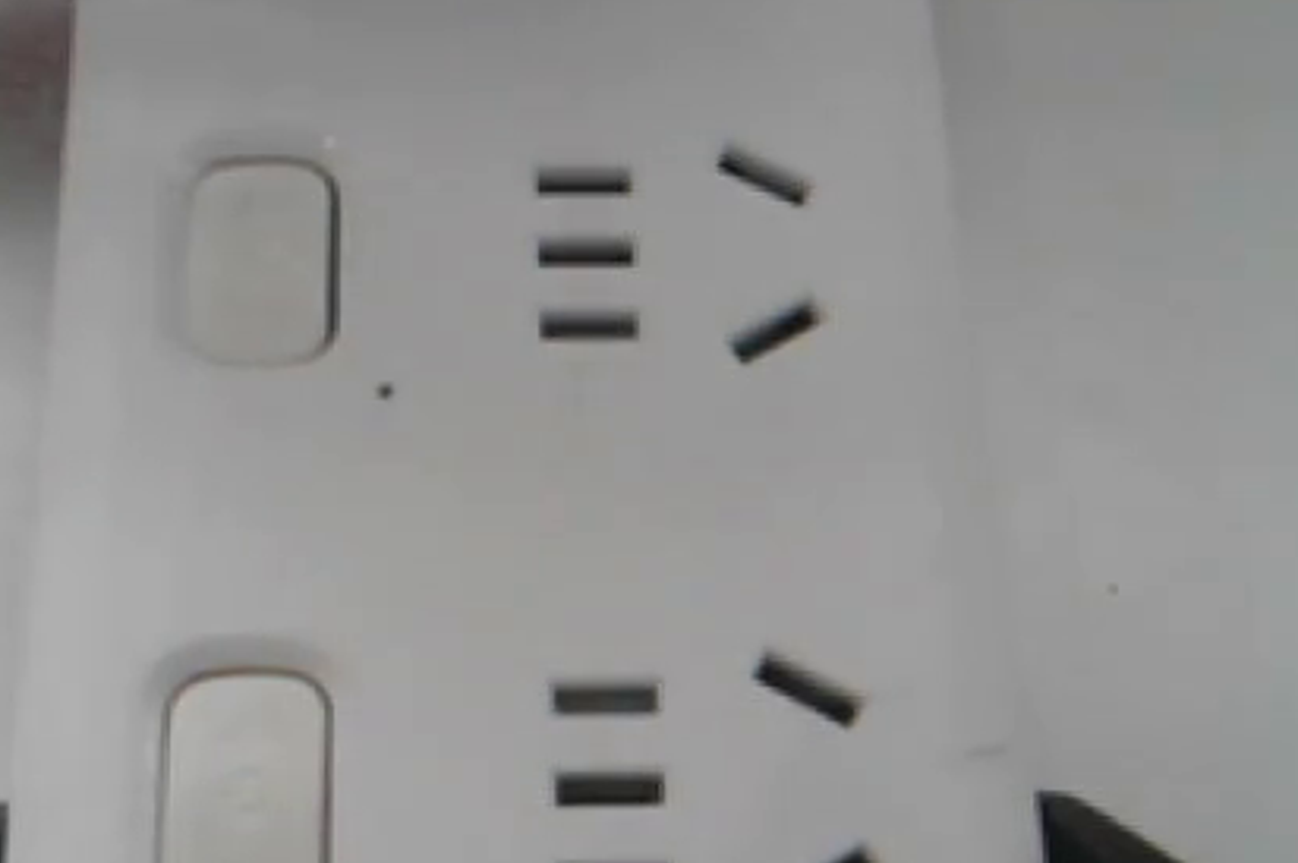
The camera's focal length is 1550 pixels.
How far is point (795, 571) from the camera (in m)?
0.106
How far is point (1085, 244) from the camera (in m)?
0.151
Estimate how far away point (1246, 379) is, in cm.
14.8
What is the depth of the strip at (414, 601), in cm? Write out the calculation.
Real size ≈ 6.6 cm
Opposite edges: (29, 601), (1000, 601)
Apparent size = 1000 - 29 = 971 px
Distance from the camera = focal length * real size / apparent size = 1550 * 6.6 / 971 = 10.5 cm
